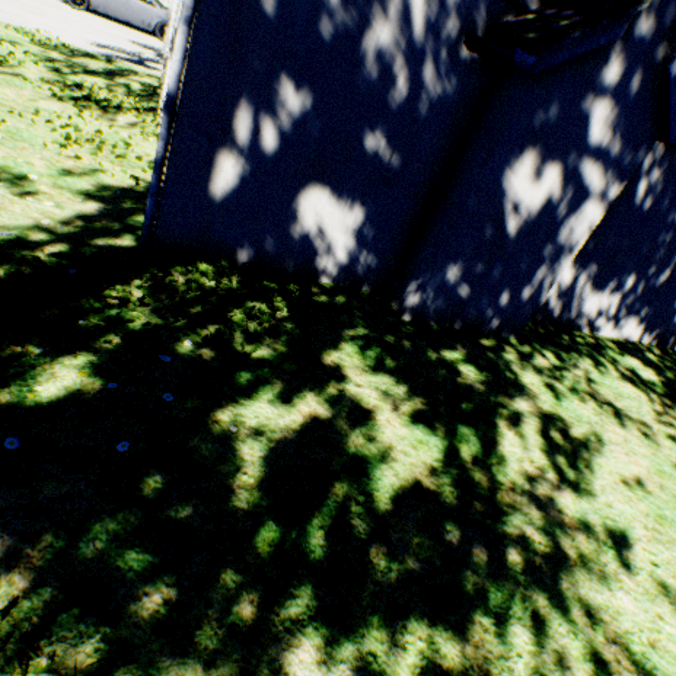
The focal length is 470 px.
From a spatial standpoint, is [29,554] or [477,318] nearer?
[29,554]

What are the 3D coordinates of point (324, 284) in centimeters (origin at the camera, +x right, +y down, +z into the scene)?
(-19, -71, 601)

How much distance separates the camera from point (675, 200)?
6.94 metres

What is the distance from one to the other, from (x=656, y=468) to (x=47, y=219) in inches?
286

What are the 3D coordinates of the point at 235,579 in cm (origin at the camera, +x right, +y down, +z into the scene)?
(-58, 135, 269)

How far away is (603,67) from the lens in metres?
4.65

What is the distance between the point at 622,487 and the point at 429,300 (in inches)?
113

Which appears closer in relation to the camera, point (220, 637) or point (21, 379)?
point (220, 637)

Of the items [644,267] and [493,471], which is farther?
[644,267]

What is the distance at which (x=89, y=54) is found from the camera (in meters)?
11.5

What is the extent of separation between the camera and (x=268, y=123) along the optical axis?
15.2ft

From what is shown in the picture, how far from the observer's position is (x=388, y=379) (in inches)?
190

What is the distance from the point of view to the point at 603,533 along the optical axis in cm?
419

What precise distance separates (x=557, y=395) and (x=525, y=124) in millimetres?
3271

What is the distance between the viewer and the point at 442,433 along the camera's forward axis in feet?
14.6

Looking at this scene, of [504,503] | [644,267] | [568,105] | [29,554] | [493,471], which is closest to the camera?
[29,554]

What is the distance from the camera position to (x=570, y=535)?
158 inches

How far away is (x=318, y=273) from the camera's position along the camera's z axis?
5961mm

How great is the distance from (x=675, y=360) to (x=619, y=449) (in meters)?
4.74

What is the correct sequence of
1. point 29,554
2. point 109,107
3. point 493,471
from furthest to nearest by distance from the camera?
point 109,107 → point 493,471 → point 29,554

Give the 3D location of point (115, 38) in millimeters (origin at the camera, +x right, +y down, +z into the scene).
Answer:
(-7186, -9699, 14459)

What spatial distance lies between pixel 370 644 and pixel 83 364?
2.69m

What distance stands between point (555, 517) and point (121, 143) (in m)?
7.85
